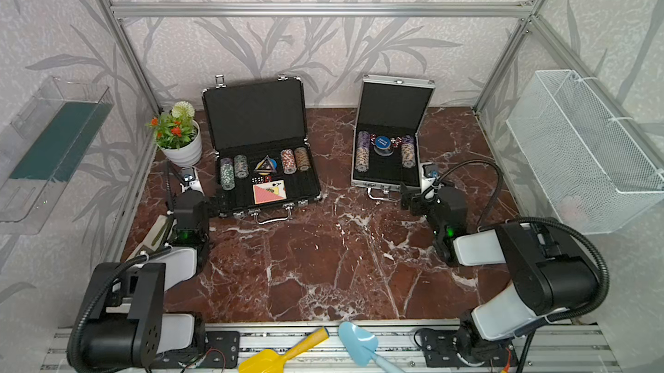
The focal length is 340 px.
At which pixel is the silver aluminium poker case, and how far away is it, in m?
(392, 112), 1.023 m
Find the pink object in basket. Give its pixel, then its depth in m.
(567, 205), 0.753 m
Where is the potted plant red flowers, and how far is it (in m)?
(178, 135), 0.965 m
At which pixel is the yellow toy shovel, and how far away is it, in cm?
(261, 370), 72.0 cm
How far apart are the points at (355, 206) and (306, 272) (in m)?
0.237
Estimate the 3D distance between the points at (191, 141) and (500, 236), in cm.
79.9
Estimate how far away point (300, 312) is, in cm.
80.5
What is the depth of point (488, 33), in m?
1.045
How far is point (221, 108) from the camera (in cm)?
100.6
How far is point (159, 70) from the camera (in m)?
1.144
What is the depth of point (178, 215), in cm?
68.7
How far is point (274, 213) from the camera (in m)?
0.970
